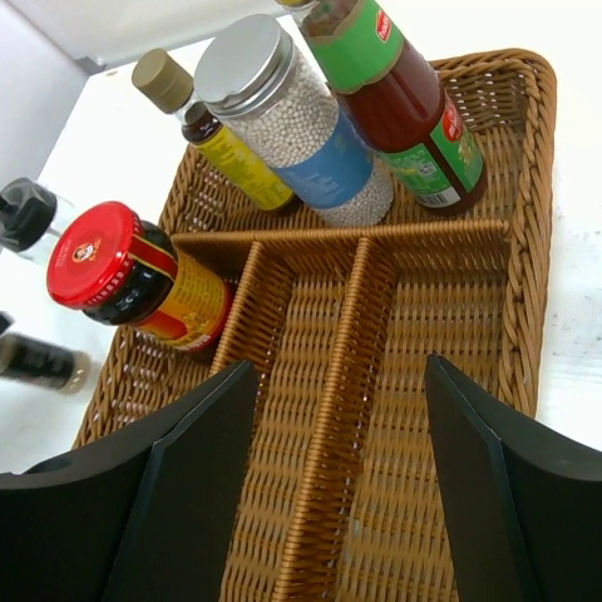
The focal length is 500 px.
### how much further does the gripper need to advance to be level with the white-capped jar near [257, 82]
In millimetres, please.
161 mm

### Is the red-capped jar near [118, 270] rightward of where the gripper currently is? Answer yes or no.
no

### Estimate the left/right move needed to align the gripper with the brown wicker tray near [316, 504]. In millimetres, please.
left by 15 mm

### The white-capped jar near [257, 82] on the left side of the tool? Answer yes or no.
yes

